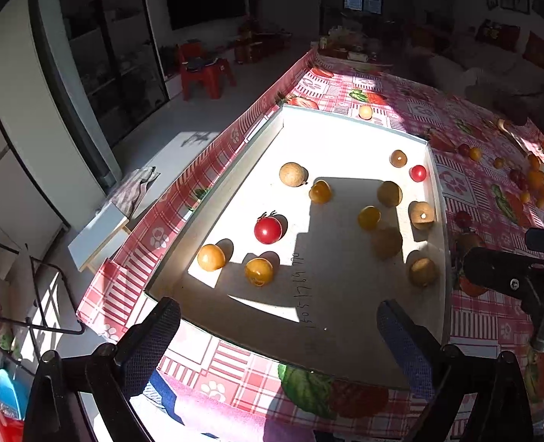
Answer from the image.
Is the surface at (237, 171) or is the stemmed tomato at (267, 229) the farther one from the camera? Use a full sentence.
Looking at the surface at (237, 171) and the stemmed tomato at (267, 229), the one further back is the surface at (237, 171).
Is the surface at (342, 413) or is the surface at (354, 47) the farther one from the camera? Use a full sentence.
Looking at the surface at (342, 413) and the surface at (354, 47), the one further back is the surface at (354, 47).
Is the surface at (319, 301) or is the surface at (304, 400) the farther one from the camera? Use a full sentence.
Looking at the surface at (319, 301) and the surface at (304, 400), the one further back is the surface at (319, 301).
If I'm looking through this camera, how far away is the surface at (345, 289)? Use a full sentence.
The distance from the camera to the surface at (345, 289) is 171 mm.
